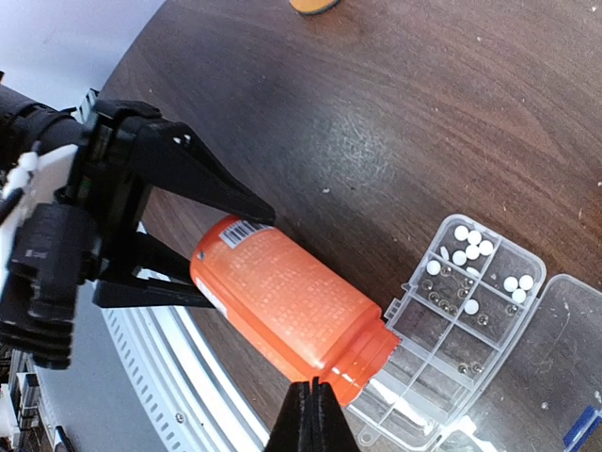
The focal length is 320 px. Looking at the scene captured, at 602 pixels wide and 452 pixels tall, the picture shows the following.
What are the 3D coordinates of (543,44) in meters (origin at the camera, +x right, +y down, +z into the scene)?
(0.168, -0.126, 0.157)

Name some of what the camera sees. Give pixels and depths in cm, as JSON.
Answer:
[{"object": "pills", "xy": [470, 247], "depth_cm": 16.2}]

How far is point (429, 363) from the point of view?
0.161 m

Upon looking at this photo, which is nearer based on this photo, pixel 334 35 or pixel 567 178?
pixel 567 178

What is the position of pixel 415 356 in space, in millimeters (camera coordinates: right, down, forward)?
(63, 77, 166)

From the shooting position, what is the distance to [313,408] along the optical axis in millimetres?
75

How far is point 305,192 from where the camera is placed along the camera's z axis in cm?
22.5

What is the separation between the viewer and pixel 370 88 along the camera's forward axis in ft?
0.707

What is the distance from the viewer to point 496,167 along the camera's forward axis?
0.544 feet

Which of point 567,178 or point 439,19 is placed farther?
point 439,19

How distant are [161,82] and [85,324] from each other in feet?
1.108

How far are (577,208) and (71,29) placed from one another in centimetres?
73.3

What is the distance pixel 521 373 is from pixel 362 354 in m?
0.102

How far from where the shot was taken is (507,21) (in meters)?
0.171

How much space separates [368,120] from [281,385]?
7.69 inches

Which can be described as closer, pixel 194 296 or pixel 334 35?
pixel 194 296

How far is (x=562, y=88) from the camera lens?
14.9 cm

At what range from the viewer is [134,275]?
161mm
